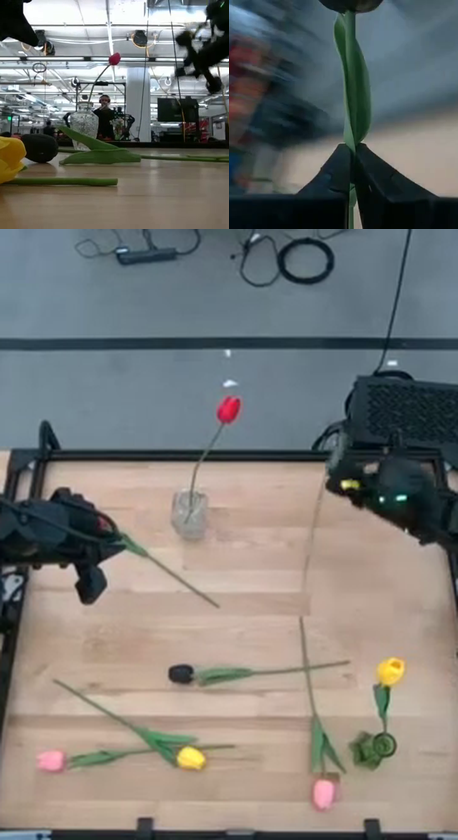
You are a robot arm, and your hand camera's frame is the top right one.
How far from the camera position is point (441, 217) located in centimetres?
3.6

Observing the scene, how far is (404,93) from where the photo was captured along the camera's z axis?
161.1 centimetres

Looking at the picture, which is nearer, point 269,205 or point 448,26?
point 269,205

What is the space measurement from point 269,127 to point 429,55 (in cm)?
171.3

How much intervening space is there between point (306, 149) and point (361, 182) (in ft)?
1.857

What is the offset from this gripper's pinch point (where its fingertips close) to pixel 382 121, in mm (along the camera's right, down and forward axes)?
(70, -5, 298)

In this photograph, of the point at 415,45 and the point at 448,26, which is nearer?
the point at 448,26

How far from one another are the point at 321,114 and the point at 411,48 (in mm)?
1377

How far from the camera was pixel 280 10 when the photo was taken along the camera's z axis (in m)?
3.139

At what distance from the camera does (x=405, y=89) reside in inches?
64.05

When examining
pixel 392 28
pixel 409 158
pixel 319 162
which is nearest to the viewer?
pixel 409 158

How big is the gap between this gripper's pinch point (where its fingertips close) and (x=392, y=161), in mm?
267

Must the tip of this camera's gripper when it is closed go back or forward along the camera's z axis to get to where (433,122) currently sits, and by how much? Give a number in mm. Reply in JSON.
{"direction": "forward", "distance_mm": 220}

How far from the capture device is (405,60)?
1.790 metres

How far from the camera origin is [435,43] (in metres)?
1.596

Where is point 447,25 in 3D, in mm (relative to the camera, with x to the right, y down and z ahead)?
(785, -676, 1590)

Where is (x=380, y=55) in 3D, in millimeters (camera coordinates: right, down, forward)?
(379, -609, 2136)

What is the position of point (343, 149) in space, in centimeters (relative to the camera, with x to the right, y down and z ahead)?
(0.0, 1.6, 9.5)

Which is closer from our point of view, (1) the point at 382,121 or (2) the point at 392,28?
(1) the point at 382,121

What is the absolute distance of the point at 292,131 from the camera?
235.3 centimetres

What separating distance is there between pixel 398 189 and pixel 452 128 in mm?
279

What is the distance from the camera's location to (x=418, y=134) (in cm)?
34.2

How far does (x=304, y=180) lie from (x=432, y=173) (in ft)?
1.187

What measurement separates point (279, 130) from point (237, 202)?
2369 millimetres

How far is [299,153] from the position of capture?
65.5cm

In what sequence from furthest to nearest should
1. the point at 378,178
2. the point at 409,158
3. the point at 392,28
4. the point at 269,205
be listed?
the point at 392,28
the point at 409,158
the point at 378,178
the point at 269,205

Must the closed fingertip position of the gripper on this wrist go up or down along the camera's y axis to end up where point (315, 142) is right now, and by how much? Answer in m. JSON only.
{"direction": "down", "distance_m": 0.064}
